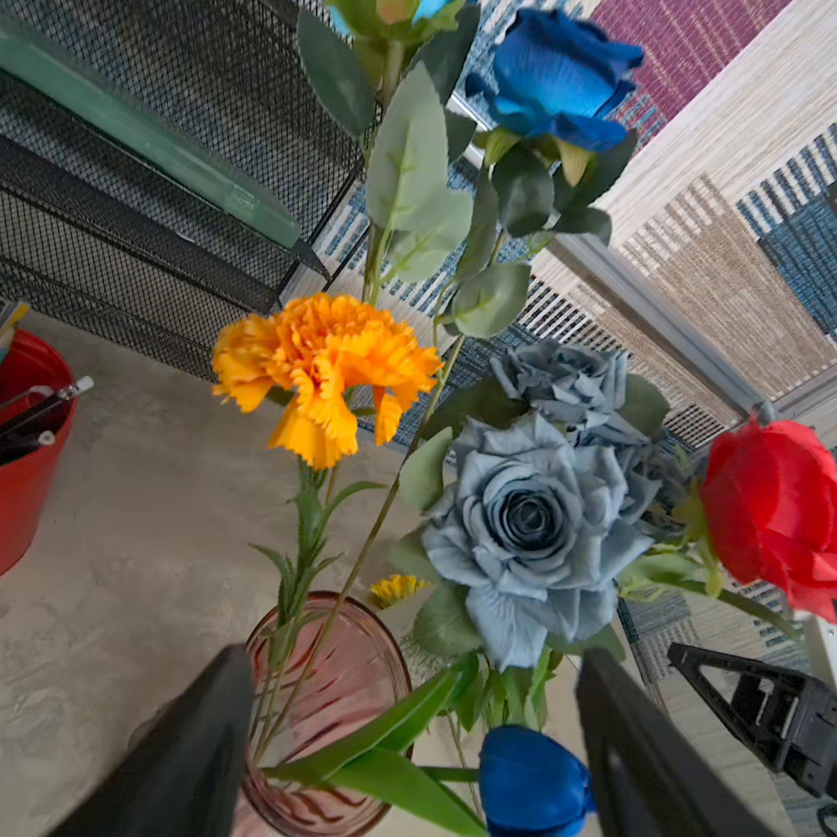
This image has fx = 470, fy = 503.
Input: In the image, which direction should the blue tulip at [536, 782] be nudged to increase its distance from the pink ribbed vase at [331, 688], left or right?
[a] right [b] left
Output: a
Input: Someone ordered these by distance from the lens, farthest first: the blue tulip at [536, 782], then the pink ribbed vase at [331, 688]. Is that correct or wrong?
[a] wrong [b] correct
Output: a
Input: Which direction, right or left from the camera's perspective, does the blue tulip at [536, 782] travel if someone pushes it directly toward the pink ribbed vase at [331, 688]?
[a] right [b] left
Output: b
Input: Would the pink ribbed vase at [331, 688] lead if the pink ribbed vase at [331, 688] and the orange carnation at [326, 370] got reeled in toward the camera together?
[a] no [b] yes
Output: a
